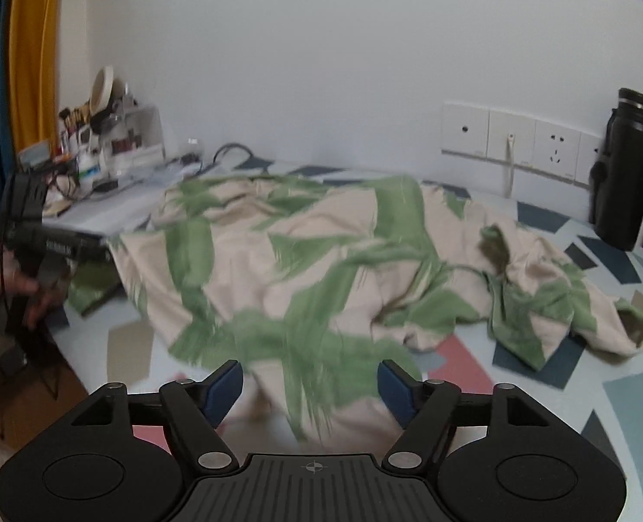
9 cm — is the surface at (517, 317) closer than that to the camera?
No
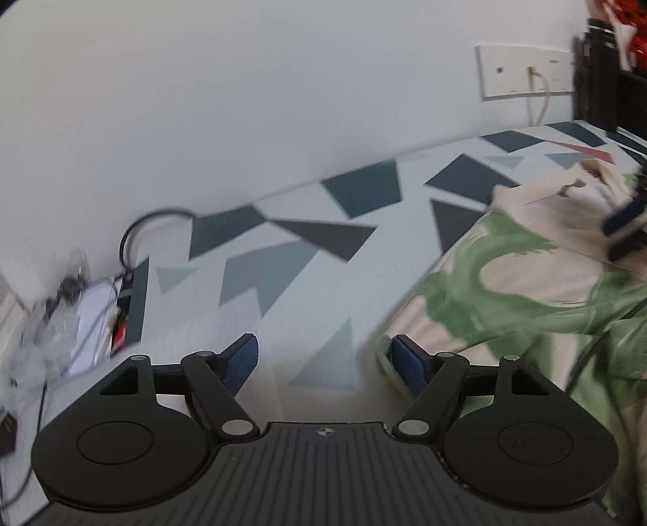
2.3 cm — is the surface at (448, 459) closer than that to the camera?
No
